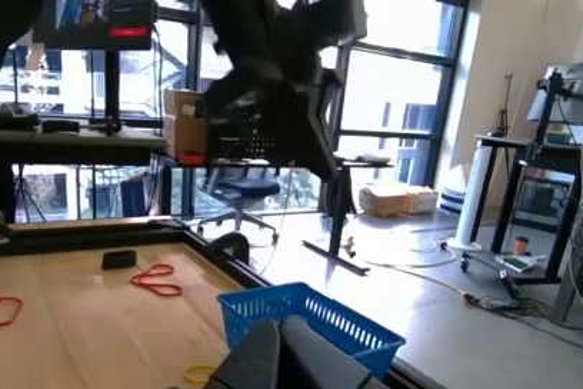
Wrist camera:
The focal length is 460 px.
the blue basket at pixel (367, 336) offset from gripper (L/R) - Right: 11.0cm
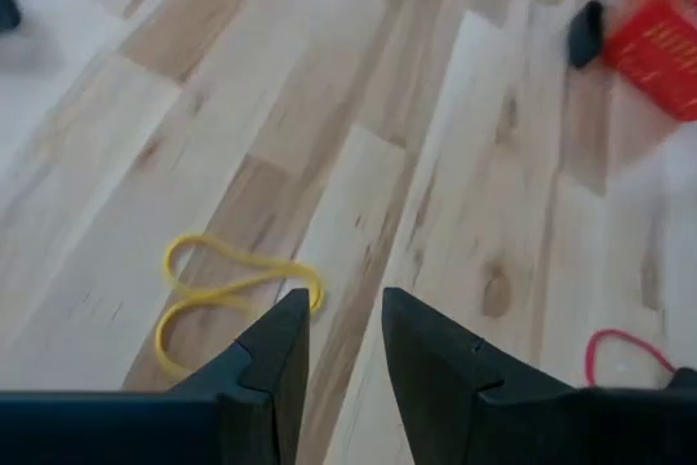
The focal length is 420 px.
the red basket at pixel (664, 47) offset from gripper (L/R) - Right: 24.2cm
